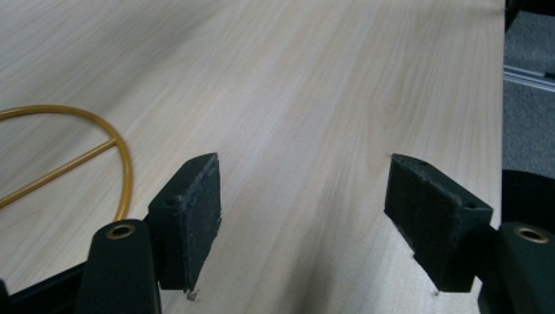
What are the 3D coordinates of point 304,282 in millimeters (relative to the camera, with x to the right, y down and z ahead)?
(13, 61, 140)

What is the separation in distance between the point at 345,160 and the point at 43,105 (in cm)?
21.3

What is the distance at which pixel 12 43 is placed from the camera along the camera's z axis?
24.9cm

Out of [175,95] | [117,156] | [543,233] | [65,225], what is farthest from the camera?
[175,95]

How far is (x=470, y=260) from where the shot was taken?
0.072m

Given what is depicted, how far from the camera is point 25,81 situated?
223 mm

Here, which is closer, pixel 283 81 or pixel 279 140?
pixel 279 140

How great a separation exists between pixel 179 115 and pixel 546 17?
6.323 ft

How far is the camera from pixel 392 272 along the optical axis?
0.464ft

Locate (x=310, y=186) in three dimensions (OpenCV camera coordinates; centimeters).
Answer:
(1.9, 1.7, 16.8)

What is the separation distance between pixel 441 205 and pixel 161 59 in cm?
23.0

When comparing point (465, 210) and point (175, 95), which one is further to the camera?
point (175, 95)

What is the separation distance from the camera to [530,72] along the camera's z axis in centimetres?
118.6

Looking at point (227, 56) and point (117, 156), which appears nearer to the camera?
point (117, 156)

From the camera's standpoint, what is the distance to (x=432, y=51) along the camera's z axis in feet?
0.761

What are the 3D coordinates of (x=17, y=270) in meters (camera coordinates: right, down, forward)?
(-0.132, 0.058, 0.147)

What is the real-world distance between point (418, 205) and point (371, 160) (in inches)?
3.66

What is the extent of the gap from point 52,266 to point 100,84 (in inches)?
5.30

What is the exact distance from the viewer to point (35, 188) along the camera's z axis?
0.171 metres

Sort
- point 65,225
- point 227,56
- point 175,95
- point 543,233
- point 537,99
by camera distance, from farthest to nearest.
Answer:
point 537,99, point 227,56, point 175,95, point 65,225, point 543,233

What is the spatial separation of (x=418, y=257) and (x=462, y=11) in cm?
27.2

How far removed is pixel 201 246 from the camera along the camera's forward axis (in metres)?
0.081

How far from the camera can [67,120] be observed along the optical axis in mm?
200
